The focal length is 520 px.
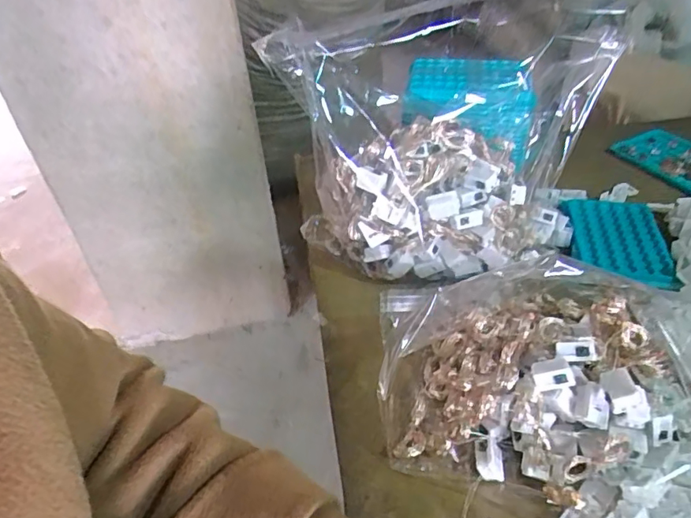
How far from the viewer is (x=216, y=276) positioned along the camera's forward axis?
124.2 cm

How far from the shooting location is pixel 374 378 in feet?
1.374

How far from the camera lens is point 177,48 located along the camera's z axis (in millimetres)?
880

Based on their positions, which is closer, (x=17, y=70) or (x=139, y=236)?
(x=17, y=70)

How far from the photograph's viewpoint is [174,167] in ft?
3.391

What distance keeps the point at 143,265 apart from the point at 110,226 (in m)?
0.144

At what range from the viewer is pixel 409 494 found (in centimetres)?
35.5

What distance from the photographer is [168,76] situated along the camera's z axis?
3.001ft

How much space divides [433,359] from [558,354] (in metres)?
0.101

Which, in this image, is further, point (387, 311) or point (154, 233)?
point (154, 233)

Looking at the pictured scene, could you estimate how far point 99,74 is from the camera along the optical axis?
0.882 m

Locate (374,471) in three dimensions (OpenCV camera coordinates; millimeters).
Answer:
(21, 151, 368)

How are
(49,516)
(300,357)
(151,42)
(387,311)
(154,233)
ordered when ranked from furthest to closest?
(300,357) → (154,233) → (151,42) → (387,311) → (49,516)

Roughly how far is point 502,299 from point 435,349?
0.225 feet

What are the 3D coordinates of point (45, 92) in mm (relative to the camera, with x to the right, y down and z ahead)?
(-508, -281, 894)

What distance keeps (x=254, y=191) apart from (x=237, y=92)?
20.9cm

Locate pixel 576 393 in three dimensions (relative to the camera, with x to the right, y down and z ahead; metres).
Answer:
(0.156, 0.091, 0.351)

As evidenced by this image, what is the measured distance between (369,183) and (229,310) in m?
0.949

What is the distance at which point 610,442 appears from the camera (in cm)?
33.0

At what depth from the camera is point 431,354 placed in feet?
1.407

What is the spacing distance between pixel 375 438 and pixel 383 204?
19.6 cm

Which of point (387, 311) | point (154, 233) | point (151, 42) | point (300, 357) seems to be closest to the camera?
point (387, 311)

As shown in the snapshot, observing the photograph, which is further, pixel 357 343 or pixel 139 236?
pixel 139 236
